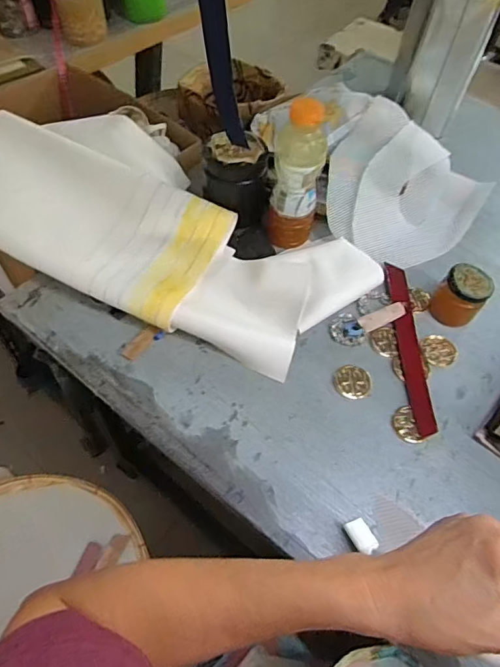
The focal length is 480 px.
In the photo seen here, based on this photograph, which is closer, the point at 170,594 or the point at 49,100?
the point at 170,594

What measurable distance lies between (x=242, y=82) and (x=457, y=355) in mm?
840

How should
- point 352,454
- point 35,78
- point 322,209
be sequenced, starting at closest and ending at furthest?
1. point 352,454
2. point 322,209
3. point 35,78

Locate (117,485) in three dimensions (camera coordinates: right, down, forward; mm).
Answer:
(-328, 375, 1177)

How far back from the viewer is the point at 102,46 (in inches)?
36.62

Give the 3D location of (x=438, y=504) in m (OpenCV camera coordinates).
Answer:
(0.201, 0.182, 0.507)

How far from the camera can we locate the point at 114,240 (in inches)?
25.45

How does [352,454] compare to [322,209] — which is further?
[322,209]

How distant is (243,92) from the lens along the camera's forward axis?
3.678ft

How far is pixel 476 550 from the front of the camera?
0.910 feet

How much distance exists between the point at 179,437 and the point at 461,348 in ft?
1.23

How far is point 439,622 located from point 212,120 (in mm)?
977

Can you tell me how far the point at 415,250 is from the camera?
0.71 metres

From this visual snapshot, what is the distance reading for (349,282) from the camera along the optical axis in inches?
25.28

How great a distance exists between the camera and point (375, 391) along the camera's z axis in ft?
1.91

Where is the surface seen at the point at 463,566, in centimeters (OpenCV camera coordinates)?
(12.3, 13.4, 27.5)

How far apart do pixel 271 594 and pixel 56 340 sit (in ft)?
1.41

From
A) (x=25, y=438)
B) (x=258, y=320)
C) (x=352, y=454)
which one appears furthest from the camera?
(x=25, y=438)

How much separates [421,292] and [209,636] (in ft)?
1.67

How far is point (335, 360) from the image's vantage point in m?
0.61

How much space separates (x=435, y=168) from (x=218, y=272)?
397 millimetres

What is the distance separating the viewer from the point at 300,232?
69.0 cm

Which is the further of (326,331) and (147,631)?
(326,331)
